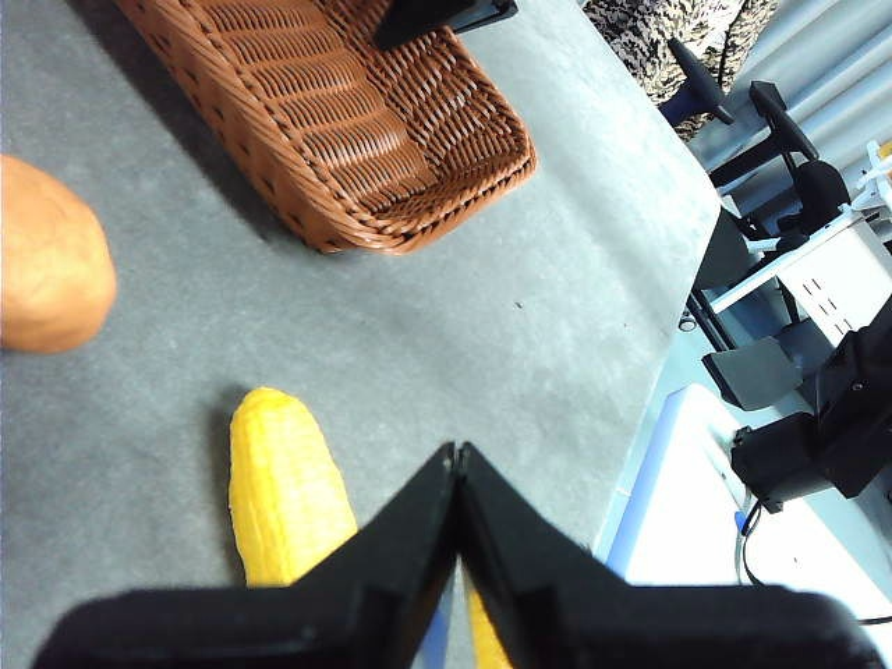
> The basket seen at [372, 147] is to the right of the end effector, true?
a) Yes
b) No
b)
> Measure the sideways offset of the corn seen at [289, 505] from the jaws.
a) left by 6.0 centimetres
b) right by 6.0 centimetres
a)
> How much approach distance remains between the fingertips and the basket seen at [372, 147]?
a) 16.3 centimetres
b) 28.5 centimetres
b)
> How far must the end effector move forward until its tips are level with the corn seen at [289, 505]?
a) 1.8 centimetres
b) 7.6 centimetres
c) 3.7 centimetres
b)
